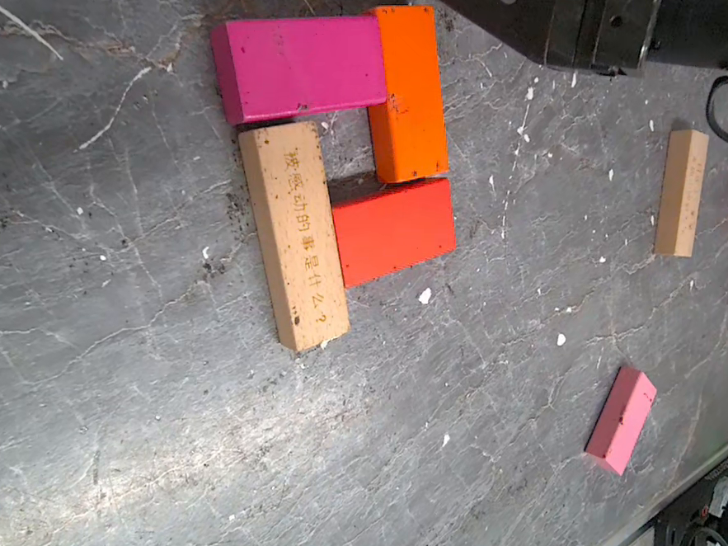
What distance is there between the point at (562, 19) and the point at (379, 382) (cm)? 14.7 centimeters
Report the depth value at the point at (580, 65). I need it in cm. 17.1 centimeters
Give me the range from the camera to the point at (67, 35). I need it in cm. 16.8 centimeters
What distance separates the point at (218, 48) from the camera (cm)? 18.7 centimeters
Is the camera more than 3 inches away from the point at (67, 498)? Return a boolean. true
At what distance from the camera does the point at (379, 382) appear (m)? 0.246 meters
